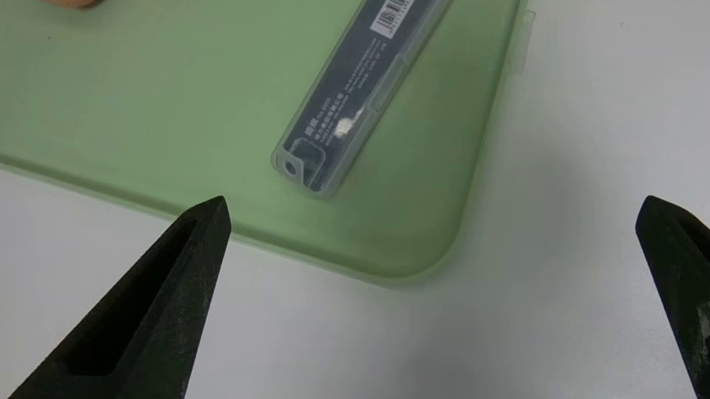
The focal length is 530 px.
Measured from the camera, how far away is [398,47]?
0.824ft

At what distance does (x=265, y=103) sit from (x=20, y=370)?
0.22m

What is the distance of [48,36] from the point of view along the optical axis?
0.35m

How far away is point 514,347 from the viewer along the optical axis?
0.23 m

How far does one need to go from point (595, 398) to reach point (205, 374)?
0.635 feet

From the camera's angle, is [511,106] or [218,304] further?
[218,304]

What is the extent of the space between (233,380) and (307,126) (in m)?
0.14

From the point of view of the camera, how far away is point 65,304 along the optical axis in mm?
322

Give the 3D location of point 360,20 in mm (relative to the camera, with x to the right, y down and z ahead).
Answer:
(3, -85, 260)

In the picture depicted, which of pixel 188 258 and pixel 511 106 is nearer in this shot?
pixel 188 258

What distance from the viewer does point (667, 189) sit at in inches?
8.52

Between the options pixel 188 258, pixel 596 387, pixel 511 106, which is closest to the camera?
pixel 188 258

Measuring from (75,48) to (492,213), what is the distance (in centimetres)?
27.5

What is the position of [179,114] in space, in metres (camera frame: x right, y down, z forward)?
(-0.098, -0.047, 0.309)

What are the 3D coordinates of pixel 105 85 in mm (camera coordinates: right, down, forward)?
(-149, -68, 332)

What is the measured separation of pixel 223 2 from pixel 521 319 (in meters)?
0.23

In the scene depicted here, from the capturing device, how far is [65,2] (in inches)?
12.74

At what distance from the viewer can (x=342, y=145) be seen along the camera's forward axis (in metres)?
0.25

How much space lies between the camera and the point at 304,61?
0.935 ft

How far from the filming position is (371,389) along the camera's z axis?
0.25 m

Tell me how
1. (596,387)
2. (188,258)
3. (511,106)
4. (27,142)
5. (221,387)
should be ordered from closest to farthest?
(188,258), (596,387), (511,106), (221,387), (27,142)

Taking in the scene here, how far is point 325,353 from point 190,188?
11.9cm

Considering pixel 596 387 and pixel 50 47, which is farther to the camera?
pixel 50 47
